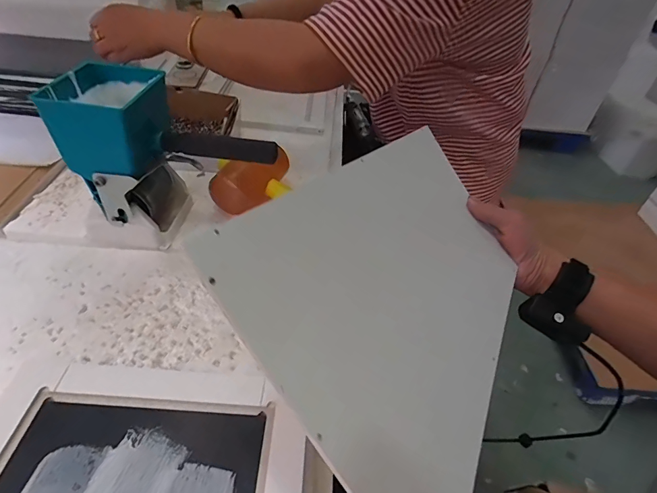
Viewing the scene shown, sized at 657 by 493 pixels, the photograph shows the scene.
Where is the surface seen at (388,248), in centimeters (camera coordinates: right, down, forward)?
(7.3, 0.3, 46.5)

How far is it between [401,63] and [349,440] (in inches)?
24.37

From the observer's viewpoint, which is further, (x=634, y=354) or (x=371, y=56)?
(x=371, y=56)

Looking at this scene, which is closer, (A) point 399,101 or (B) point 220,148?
(B) point 220,148

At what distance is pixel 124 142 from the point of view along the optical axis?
0.392 metres

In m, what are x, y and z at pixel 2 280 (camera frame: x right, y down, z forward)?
(-0.357, 0.037, 0.422)

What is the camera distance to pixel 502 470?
1.127 meters

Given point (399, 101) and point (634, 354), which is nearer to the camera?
point (634, 354)

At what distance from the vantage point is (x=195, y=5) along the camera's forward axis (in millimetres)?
1182

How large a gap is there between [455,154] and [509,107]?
12.5cm

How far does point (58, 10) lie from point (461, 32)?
90.1 centimetres

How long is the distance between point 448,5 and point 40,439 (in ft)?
2.173

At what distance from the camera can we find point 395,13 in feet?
1.824

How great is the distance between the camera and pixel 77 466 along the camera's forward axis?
0.955ft

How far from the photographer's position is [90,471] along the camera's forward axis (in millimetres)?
289

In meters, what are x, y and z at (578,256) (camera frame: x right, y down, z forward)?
(1.188, 0.050, 1.834)

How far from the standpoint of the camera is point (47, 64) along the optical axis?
91.0 centimetres

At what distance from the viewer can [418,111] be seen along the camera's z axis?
2.345 feet

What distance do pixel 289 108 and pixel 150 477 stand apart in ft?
2.406

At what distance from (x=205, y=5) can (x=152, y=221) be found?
1.049 meters

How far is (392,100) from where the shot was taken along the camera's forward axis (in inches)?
28.44

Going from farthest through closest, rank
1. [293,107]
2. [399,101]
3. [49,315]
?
[293,107], [399,101], [49,315]

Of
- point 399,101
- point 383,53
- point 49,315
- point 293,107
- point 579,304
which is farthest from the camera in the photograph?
point 293,107
